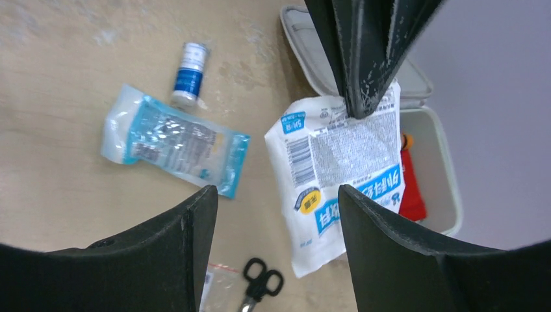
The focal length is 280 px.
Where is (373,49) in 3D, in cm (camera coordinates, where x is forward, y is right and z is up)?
(14.5, 4.8, 5.7)

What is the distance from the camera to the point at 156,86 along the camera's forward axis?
36.9 centimetres

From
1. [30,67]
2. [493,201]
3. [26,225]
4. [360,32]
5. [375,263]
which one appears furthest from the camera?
[493,201]

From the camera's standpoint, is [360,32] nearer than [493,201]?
Yes

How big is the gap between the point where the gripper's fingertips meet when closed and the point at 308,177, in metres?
0.025

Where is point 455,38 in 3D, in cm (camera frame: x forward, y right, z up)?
(54.8, 34.2, 23.9)

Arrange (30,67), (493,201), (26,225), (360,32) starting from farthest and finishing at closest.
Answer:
(493,201)
(30,67)
(26,225)
(360,32)

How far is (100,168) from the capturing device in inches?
12.74

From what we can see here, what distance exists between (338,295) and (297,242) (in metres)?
0.319

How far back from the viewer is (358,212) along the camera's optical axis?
0.112 metres

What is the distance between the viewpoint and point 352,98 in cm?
15.6

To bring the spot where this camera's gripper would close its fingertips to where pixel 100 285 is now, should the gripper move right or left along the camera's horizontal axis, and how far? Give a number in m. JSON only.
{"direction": "left", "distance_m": 0.033}

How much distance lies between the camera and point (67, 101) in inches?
12.60

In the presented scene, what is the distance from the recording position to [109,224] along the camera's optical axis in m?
0.318

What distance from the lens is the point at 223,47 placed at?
1.393 ft

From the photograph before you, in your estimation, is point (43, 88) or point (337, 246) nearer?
point (337, 246)

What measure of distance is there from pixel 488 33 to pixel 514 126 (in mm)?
173

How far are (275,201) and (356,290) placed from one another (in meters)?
0.305

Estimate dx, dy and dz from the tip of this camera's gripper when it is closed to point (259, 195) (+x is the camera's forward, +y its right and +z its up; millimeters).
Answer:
(259, -29, -35)

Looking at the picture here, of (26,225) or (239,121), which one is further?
(239,121)

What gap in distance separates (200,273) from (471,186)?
61.2 cm

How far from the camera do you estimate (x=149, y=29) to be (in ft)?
1.239

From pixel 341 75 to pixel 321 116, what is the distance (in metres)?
0.025

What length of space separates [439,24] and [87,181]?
0.670m

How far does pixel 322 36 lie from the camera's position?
0.509ft

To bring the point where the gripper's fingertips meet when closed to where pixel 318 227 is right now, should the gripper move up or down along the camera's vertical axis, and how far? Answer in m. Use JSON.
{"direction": "down", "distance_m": 0.027}

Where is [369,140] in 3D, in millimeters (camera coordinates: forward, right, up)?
(178, 56, 13)
